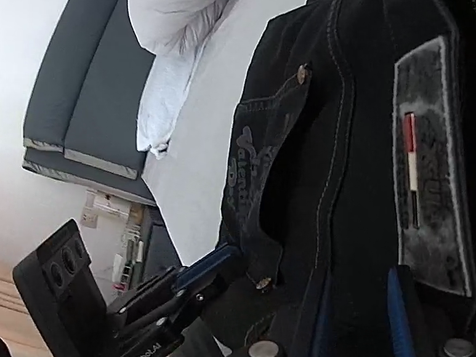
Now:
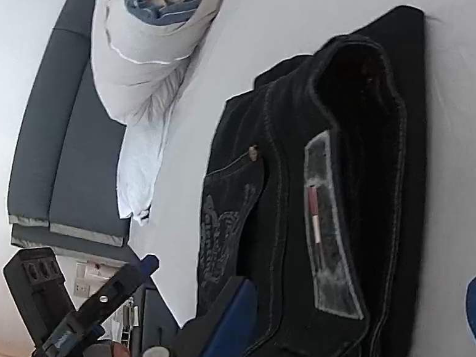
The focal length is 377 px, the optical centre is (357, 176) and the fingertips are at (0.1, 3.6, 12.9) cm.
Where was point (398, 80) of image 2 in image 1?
out of view
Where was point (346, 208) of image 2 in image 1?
[456, 146]
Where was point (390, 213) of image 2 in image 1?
out of view
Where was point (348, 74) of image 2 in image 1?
out of view
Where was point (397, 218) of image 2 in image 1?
out of view
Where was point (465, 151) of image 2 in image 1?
out of view
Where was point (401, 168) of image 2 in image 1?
out of view
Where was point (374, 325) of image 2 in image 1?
out of view
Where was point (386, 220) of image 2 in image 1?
out of view
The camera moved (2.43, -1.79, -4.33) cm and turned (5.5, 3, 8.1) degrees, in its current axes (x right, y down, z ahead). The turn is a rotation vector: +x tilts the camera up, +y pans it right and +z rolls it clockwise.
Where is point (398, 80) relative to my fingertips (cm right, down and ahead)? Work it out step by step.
Same point in image 1: out of view, so can't triangulate
Estimated depth ≈ 17.2 cm
Right of the camera = (x - centre x) × depth / focal length = (398 - 357) × 17.2 / 377 = 1.9 cm
Down from the camera = (y - centre y) × depth / focal length = (80 - 176) × 17.2 / 377 = -4.4 cm
From the fingertips = (right, down, depth) - fingertips = (1.9, -4.4, 17.2) - (0.1, 3.6, 12.9) = (1.8, -8.0, 4.3) cm
Between the fingers? no
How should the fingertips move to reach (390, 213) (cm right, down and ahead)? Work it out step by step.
Same point in image 1: out of view, so can't triangulate
Estimated depth ≈ 15.7 cm
Right of the camera = (x - centre x) × depth / focal length = (390 - 357) × 15.7 / 377 = 1.4 cm
Down from the camera = (y - centre y) × depth / focal length = (213 - 176) × 15.7 / 377 = 1.5 cm
From the fingertips = (right, down, depth) - fingertips = (1.4, 1.5, 15.7) - (0.1, 3.6, 12.9) = (1.3, -2.1, 2.8) cm
Between the fingers? no
